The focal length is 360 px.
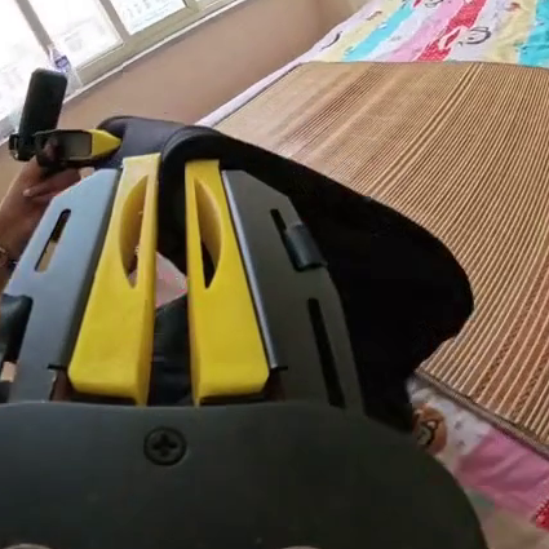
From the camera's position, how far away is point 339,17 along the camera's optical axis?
1814 millimetres

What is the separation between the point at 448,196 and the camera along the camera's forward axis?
24.22 inches

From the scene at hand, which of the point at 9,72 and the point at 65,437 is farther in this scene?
the point at 9,72

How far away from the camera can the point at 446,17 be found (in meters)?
1.14

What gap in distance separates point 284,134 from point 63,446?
100.8 centimetres

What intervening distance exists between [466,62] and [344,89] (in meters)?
0.39

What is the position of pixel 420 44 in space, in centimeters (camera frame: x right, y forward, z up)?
(55.6, 106.0, 72.5)

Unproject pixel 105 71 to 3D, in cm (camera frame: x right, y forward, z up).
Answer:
(-75.0, 133.6, 91.5)

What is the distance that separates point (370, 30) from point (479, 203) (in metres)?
1.15

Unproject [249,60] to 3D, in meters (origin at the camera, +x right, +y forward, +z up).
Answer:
(-0.080, 1.681, 1.108)

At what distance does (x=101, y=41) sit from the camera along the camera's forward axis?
134.5cm

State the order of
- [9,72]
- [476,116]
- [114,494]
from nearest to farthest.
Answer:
1. [114,494]
2. [476,116]
3. [9,72]

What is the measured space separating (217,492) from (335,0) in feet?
7.66

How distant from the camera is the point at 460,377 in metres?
0.42

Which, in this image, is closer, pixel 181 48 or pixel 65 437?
pixel 65 437

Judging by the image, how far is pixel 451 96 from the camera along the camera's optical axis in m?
0.80

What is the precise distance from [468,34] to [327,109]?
23.68 inches

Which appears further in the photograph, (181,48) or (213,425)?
(181,48)

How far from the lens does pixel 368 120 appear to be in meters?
0.87

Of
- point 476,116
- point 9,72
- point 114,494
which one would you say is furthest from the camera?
point 9,72

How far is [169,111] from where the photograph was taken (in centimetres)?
154.2

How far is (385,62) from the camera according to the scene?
1.05m

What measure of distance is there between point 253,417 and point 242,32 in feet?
6.53
